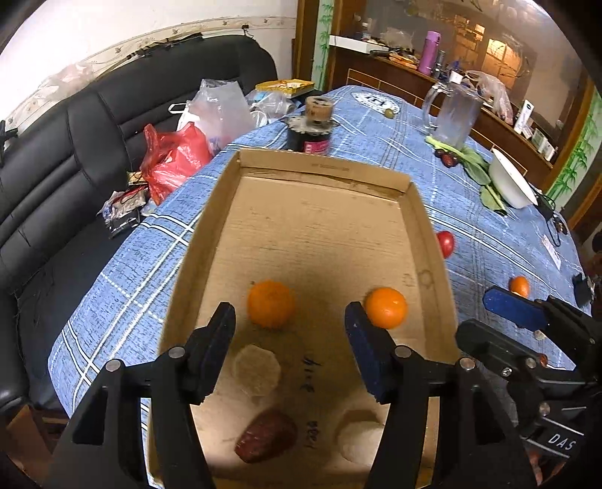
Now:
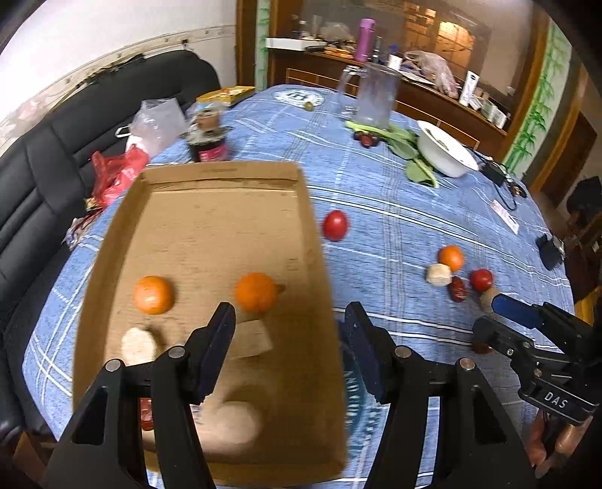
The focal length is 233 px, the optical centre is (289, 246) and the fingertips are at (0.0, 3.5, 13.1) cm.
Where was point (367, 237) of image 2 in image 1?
[461, 259]
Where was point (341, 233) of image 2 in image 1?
[447, 254]
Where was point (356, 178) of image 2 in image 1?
[448, 198]
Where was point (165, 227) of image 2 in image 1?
[267, 219]
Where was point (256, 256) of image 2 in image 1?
[372, 268]
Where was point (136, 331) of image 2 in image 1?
[257, 349]
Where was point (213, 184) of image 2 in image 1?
[319, 181]
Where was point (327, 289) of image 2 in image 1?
[453, 310]
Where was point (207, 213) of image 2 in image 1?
[316, 211]
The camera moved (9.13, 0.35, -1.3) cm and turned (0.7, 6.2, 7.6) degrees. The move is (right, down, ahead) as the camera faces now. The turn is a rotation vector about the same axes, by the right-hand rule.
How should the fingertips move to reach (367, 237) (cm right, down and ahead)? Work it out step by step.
Same point in image 1: (461, 259)
Lens distortion: too large to triangulate
Depth by eye ~ 25.6 cm
Right of the camera ~ 8.9 cm
Down from the camera ~ -1.0 cm
From the fingertips = (right, down, depth) - fingertips = (8.9, -1.0, 25.6) - (0.0, 3.5, 13.1) = (8.9, -4.5, 12.5) cm
Would the fingertips close on that exact spot? no
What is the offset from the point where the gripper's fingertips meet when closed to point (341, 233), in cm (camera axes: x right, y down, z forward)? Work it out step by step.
Same point in image 1: (447, 254)
Lens distortion: too large to triangulate
Depth by eye ~ 23.5 cm
Right of the camera = (x - centre x) * depth / focal length = (341 - 289) * 23.5 / 233 = 5.2 cm
Down from the camera = (y - centre y) * depth / focal length = (233 - 246) * 23.5 / 233 = -1.3 cm
From the fingertips = (right, down, depth) - fingertips = (5.2, -1.3, 23.5) - (0.0, 3.5, 13.1) = (5.2, -4.8, 10.4) cm
Would the fingertips close on that exact spot? no
